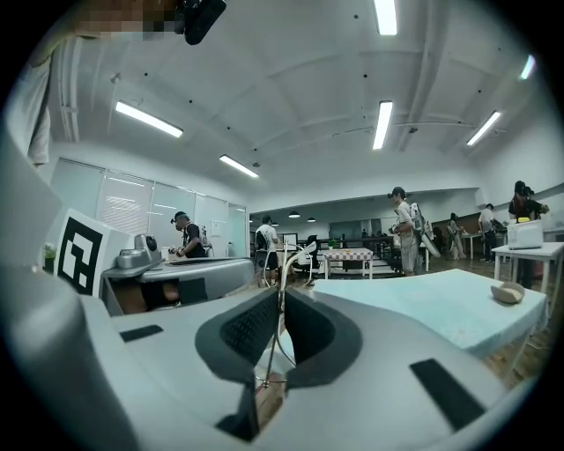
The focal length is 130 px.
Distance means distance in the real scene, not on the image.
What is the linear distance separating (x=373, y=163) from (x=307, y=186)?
1939 mm

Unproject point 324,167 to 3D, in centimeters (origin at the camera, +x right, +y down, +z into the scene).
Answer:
(124.7, -161.1, 356.6)

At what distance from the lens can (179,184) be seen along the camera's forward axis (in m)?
2.56

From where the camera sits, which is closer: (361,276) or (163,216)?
(163,216)

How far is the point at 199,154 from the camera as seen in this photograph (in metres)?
3.00

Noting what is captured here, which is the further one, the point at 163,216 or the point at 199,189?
the point at 199,189

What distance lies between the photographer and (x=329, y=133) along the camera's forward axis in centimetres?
274.3

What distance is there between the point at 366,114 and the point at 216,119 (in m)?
3.09

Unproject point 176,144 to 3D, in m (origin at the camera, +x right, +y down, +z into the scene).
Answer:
(-2.558, -1.921, 2.447)

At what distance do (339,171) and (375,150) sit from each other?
1.22 m

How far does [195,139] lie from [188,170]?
771 millimetres

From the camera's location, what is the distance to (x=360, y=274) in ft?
9.53

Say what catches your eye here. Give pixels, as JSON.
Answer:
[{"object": "glasses", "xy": [285, 263]}]

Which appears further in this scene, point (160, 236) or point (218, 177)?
point (218, 177)

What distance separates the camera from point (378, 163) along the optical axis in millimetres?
2910

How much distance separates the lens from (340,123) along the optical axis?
2393mm

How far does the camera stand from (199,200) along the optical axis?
297.4 cm

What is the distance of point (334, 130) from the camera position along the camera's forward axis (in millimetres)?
2630
